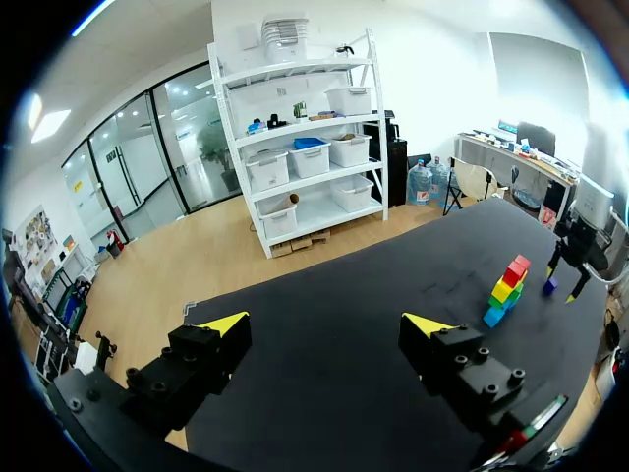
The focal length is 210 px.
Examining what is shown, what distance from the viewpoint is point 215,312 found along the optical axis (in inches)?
15.64

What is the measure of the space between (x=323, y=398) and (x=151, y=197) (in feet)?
11.862

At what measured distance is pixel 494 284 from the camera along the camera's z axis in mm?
343

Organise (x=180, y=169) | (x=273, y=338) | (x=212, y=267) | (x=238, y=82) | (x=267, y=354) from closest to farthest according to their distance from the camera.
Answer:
(x=267, y=354) → (x=273, y=338) → (x=238, y=82) → (x=212, y=267) → (x=180, y=169)

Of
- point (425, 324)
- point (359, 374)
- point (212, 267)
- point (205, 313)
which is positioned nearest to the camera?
point (425, 324)

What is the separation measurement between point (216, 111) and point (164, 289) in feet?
7.397

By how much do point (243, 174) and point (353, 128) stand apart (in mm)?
1154

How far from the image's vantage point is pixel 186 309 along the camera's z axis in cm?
40.5

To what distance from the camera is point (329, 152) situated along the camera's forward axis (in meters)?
1.590

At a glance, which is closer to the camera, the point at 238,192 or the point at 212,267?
the point at 212,267

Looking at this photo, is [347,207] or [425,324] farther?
[347,207]

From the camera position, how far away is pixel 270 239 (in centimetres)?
162.2

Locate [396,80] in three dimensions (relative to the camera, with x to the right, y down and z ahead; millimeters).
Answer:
(782, -1724, 1629)

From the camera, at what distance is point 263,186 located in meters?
1.387

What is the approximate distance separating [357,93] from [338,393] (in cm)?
159.0

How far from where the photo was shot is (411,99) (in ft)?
5.836

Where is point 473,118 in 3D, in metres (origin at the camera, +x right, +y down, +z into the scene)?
(2.148, -1.755, 2.002)

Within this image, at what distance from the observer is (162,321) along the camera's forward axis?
1180 millimetres

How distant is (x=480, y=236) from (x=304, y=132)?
1.599 meters

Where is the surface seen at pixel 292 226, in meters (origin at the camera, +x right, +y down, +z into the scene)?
(-0.251, -0.110, 1.634)

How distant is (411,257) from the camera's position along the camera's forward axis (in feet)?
1.515

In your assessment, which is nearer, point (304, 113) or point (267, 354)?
point (267, 354)

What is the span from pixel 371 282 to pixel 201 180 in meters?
3.026
